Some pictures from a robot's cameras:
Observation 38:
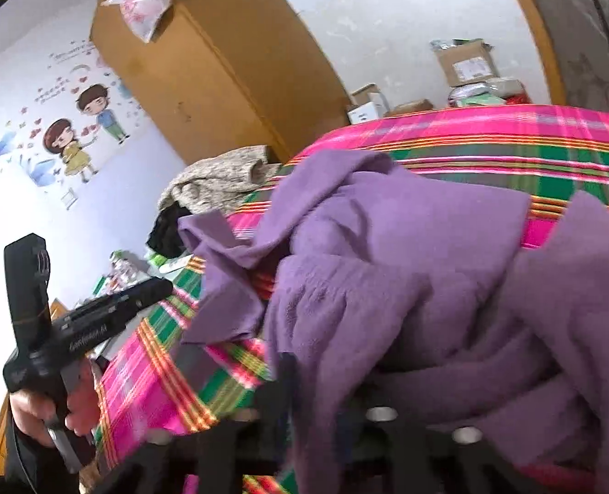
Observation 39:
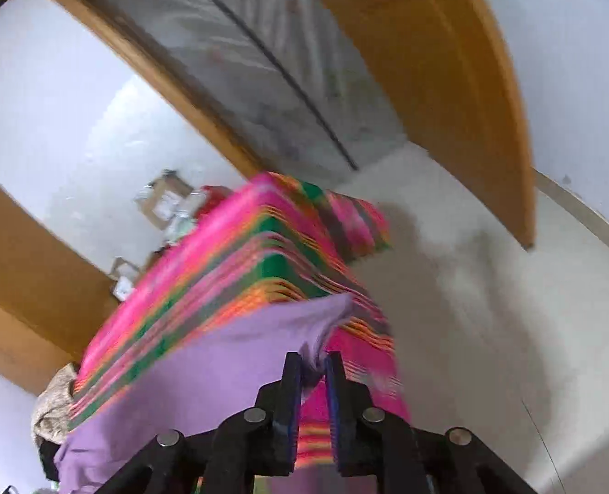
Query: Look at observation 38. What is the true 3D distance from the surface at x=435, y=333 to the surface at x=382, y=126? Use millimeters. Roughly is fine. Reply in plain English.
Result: roughly 456 mm
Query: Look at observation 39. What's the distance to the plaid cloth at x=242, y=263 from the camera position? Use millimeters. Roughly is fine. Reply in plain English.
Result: 295 mm from the camera.
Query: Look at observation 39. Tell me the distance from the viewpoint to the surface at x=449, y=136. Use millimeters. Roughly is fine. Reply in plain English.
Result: Approximately 917 mm.
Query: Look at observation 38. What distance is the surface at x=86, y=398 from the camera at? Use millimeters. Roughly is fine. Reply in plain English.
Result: That's 163 mm.
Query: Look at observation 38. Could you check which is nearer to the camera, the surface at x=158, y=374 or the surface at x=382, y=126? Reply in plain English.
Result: The surface at x=158, y=374 is the nearer one.
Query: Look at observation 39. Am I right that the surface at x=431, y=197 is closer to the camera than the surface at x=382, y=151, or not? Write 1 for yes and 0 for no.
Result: 1
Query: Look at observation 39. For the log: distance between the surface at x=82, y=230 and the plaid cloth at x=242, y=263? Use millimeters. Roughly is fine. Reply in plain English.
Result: Estimated: 1405 mm.
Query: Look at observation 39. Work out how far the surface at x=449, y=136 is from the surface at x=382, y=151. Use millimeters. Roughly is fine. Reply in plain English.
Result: Looks like 676 mm.
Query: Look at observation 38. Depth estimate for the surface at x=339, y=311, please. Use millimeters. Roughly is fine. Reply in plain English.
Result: Somewhere near 120 mm.
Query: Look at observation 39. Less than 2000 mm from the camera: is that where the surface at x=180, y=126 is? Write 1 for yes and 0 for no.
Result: 1
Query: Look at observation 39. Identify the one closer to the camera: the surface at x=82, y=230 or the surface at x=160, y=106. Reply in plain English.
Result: Closer: the surface at x=160, y=106
